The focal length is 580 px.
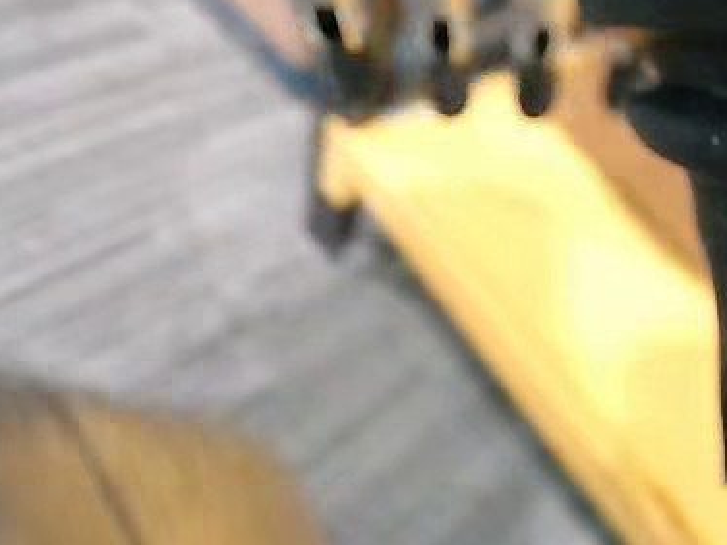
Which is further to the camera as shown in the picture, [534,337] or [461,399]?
[461,399]

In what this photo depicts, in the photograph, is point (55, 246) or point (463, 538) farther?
point (55, 246)

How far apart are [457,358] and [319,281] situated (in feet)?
0.455

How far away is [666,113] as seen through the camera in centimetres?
5.8

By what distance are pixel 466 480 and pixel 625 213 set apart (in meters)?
0.246

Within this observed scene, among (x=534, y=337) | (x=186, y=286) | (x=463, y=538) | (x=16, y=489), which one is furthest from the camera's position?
(x=186, y=286)

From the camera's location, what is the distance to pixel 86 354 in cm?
48.2

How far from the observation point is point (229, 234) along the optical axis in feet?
1.749

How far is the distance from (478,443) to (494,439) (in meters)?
0.014

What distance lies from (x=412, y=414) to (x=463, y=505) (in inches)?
3.11

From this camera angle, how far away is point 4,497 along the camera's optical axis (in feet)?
0.341

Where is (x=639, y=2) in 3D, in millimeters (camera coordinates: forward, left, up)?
(54, -28, 28)

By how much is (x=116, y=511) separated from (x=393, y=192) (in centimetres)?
26.9

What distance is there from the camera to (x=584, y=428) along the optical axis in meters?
0.321

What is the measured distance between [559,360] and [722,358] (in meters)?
0.281

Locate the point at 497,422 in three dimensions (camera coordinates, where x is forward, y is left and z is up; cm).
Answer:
(49.2, -11.5, -12.8)

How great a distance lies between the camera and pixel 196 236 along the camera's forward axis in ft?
1.738

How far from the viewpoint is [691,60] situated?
0.055 meters

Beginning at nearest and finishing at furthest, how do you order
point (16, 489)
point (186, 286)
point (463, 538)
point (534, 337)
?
1. point (16, 489)
2. point (534, 337)
3. point (463, 538)
4. point (186, 286)

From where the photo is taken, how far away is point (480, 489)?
1.534 feet

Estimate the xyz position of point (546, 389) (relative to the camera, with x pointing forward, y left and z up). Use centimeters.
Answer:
(33.0, -10.6, -6.9)

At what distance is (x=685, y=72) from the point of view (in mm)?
56
